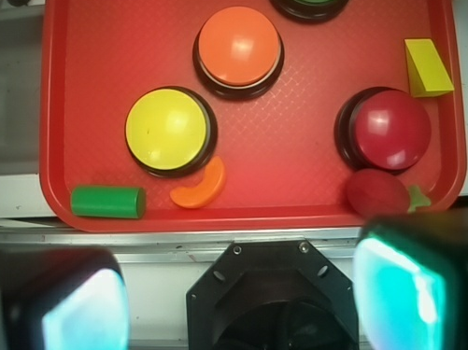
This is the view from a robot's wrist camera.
- Is the breadth of the yellow button @ 167,129 smaller than 4 cm?
a: No
b: Yes
- a
- Say which is nearer to the lens: the red tray @ 352,29 or the yellow button @ 167,129.
a: the red tray
b: the yellow button
- b
